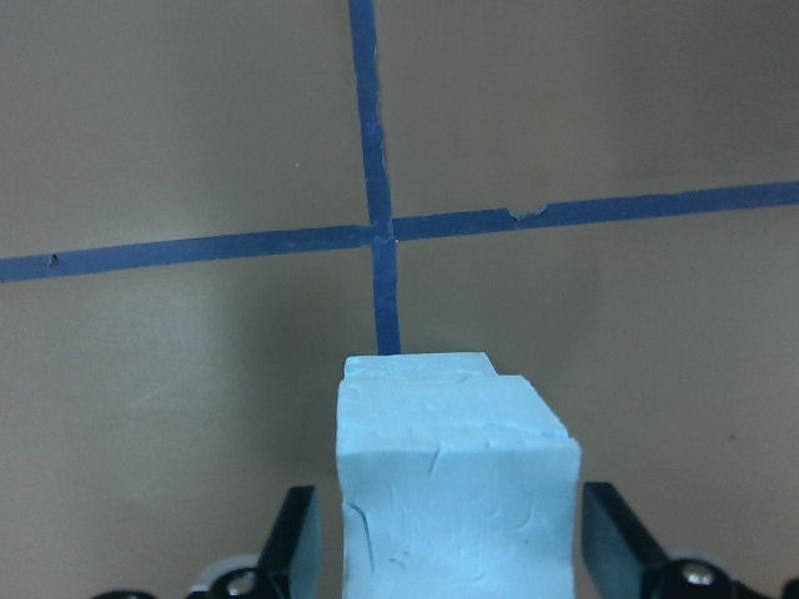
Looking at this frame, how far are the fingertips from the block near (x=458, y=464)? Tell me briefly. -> The block near (x=458, y=464) sits 2.5cm from the gripper's fingertips.
